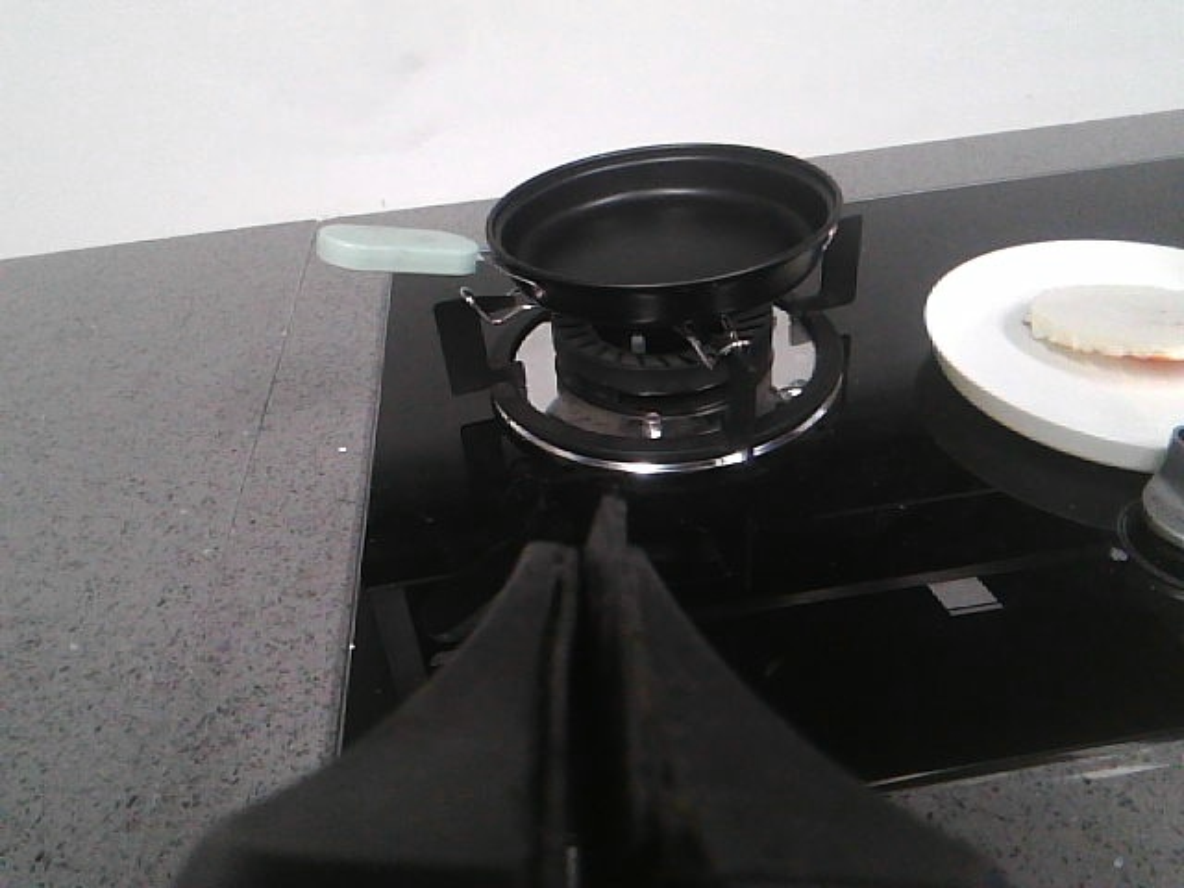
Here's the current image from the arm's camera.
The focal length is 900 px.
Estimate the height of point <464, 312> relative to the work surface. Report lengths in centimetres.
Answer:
About 6.3 cm
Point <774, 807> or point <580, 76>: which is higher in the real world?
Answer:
Point <774, 807>
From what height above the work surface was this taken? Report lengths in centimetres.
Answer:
About 26.1 cm
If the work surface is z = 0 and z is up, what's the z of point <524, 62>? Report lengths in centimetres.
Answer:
About 9.6 cm
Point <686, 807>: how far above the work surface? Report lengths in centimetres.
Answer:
About 20.2 cm
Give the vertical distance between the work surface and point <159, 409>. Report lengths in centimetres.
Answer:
About 0.0 cm
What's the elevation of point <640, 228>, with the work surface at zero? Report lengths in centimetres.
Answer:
About 6.5 cm
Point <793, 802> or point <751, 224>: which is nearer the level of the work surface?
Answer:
Point <751, 224>
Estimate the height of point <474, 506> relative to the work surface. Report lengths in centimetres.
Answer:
About 0.0 cm
